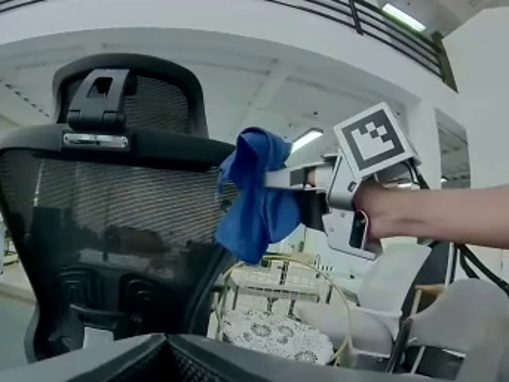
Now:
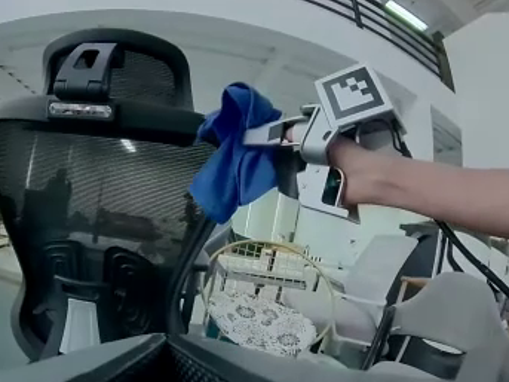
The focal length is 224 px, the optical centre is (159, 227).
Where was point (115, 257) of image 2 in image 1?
[130, 284]
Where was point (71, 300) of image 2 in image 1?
[88, 329]
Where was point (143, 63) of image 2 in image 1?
[156, 88]
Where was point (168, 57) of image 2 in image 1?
[181, 81]
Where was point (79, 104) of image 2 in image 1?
[94, 135]
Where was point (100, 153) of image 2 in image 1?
[115, 181]
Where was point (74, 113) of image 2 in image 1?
[90, 144]
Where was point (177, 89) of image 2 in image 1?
[191, 115]
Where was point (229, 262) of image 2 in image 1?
[241, 276]
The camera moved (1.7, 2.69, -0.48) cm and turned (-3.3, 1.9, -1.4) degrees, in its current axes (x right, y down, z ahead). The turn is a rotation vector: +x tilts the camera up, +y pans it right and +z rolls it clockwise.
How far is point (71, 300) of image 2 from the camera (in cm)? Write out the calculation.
In image 1: (88, 329)
Lens distortion: too large to triangulate
Estimated depth ≈ 43.7 cm
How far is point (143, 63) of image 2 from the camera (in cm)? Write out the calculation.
In image 1: (156, 88)
Lens distortion: too large to triangulate
Estimated depth ≈ 33.5 cm
